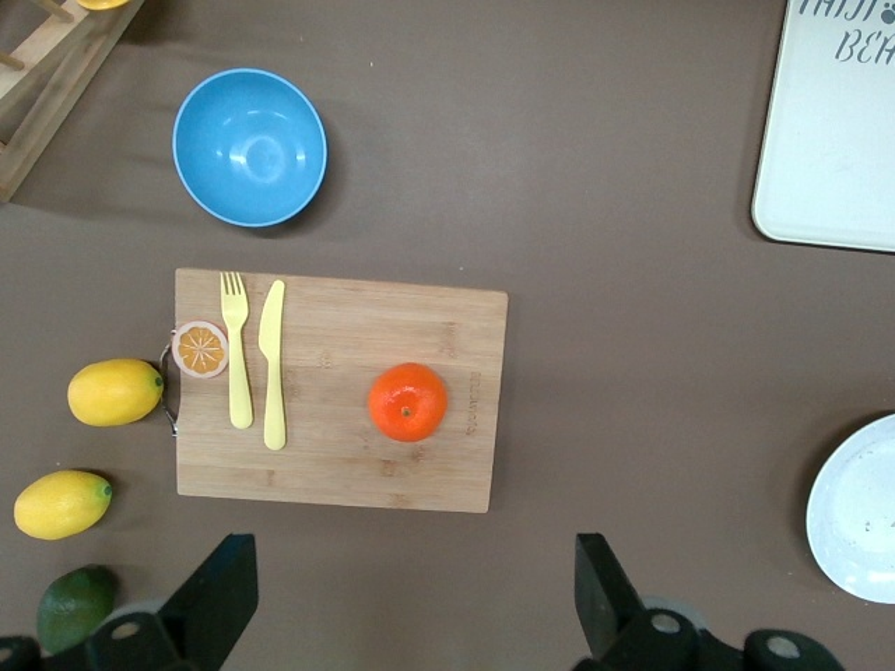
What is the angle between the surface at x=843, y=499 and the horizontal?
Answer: 6°
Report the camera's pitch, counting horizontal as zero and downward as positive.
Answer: 82°
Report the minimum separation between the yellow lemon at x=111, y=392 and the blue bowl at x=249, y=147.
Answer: 6.3 inches
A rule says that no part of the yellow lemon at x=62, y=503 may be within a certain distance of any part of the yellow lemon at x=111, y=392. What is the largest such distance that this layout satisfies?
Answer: 2.5 inches
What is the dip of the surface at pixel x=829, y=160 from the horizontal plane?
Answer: 1°
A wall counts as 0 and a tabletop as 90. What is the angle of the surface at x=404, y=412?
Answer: 85°
